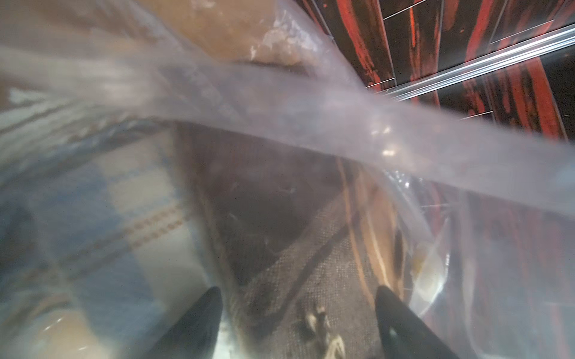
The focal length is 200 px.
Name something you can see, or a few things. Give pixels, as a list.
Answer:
- brown woven scarf (311, 273)
- blue-and-cream checked cloth (108, 217)

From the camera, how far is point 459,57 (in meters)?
0.54

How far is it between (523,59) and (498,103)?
9.9cm

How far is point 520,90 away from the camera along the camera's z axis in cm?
51.1

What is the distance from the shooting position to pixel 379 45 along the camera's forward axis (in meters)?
0.50

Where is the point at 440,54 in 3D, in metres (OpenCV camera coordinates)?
(0.400, -0.312, 0.534)

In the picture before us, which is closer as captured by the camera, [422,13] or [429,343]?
[429,343]

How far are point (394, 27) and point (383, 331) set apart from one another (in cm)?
56.7

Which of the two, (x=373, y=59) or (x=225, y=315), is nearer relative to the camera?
(x=225, y=315)

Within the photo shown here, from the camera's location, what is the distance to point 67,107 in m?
0.07

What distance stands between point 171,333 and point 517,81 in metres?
0.81

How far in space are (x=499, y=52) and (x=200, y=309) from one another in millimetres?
791

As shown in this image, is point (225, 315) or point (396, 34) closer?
point (225, 315)

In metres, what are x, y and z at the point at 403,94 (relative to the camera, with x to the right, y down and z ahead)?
(0.373, -0.262, 0.664)

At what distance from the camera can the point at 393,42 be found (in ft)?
1.63

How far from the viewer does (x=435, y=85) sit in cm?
60.9

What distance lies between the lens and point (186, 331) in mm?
69

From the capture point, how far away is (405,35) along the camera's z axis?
47.4cm
